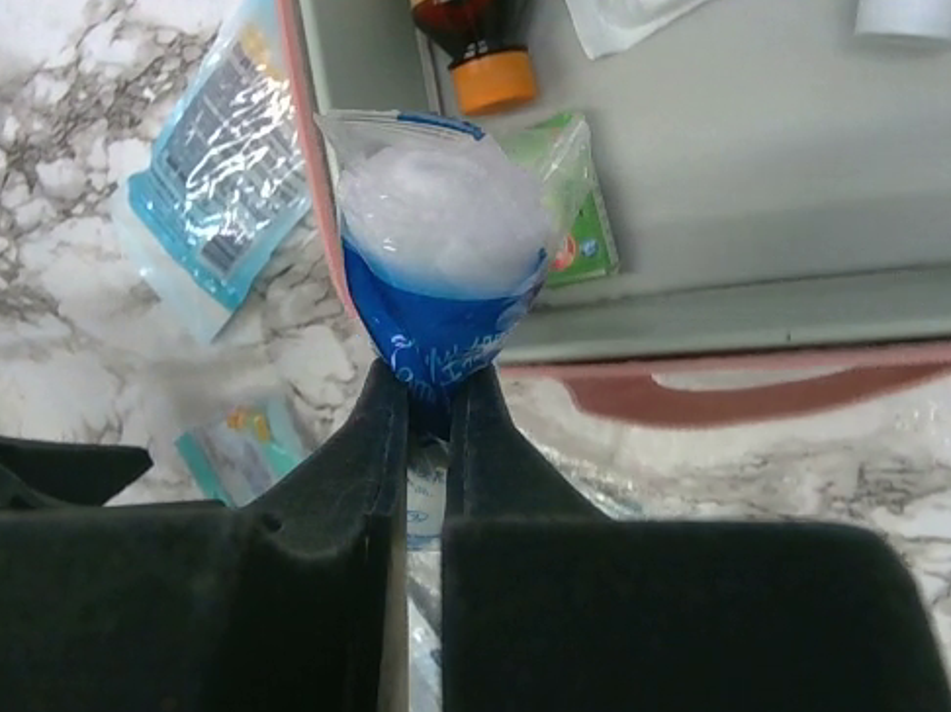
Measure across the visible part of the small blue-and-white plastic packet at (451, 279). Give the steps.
Physical size ~ 4.5 cm
Edges: (448, 402), (455, 122)
Size in pixels = sqrt((455 - 448)**2 + (402 - 122)**2) = 280 px
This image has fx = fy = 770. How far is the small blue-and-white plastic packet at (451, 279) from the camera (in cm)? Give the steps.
Depth = focal length * physical size / size in pixels = 770 * 4.5 / 280 = 12.4 cm
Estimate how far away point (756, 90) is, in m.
0.264
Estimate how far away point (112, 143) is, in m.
0.404
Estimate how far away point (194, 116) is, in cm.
36.0
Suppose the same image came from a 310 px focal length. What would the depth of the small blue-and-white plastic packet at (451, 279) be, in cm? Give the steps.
Depth = focal length * physical size / size in pixels = 310 * 4.5 / 280 = 5.0 cm
